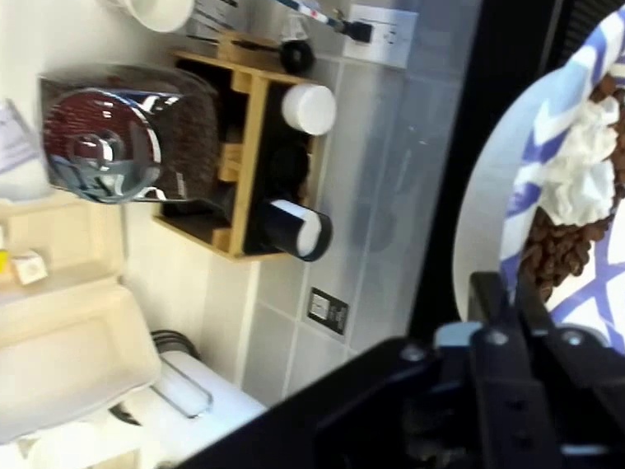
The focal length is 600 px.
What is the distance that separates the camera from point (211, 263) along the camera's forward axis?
1069 millimetres

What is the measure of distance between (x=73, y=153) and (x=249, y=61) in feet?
0.84

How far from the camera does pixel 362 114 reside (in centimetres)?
83.4

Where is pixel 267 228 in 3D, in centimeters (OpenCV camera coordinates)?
(-5.9, -0.7, 82.8)

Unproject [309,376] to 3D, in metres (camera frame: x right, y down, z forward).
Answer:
(-0.004, 0.222, 0.946)

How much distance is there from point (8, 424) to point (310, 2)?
2.173 ft

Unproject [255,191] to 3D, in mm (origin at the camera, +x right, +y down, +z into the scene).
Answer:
(-74, -57, 826)

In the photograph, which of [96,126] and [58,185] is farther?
[58,185]

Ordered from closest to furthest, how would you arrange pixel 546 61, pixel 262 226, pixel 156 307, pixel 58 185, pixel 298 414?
pixel 298 414 < pixel 546 61 < pixel 58 185 < pixel 262 226 < pixel 156 307

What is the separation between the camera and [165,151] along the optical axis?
2.418 ft

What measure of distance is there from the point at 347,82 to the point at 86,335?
51.9 centimetres

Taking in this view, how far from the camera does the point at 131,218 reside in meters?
0.93

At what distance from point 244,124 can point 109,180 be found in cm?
18.4

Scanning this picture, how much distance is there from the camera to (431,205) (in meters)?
0.78

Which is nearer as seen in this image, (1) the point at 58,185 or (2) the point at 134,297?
(1) the point at 58,185

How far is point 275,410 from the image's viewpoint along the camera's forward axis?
0.338ft

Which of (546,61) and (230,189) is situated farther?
(230,189)

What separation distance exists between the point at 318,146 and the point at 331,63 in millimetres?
118

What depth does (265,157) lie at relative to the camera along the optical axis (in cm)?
82.2

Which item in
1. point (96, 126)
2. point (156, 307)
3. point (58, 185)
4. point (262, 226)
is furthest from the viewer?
point (156, 307)

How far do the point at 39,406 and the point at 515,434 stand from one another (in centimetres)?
87.9

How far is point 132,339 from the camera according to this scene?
0.91 meters

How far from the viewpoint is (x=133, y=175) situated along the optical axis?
71.8 centimetres
